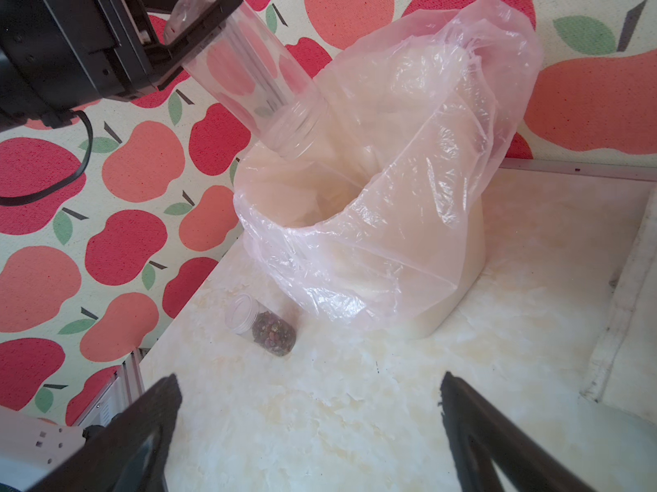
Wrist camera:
Operator: Along the gripper's pointing direction, how far is the fingertip plane from the lid? Give it in m.
Robot: 0.264 metres
Operator: With respect to the gripper, is the lid located on the left or on the right?
Robot: left
